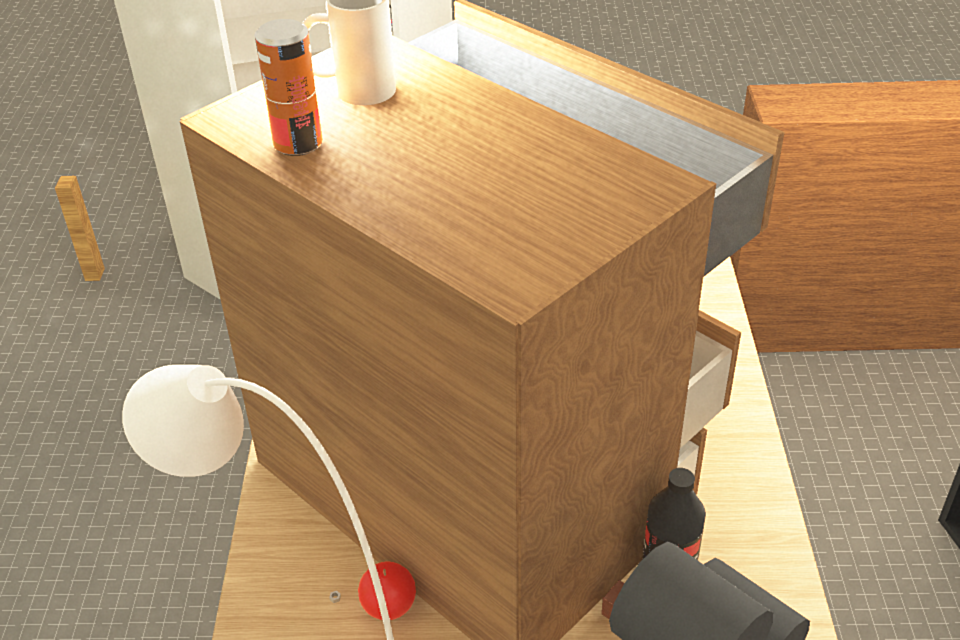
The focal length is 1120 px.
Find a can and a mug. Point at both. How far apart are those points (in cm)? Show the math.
Can: at (289, 86), depth ≈ 112.9 cm
Mug: at (359, 50), depth ≈ 121.8 cm
Gap in the image plane ≈ 8.4 cm
Depth gap = 121.8 − 112.9 = 8.9 cm
Total distance = √(gap in the image plane² + depth gap²) = √(8.4² + 8.9²) = 12.2 cm
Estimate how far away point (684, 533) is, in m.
1.327
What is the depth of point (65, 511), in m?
2.378
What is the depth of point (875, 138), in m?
2.298
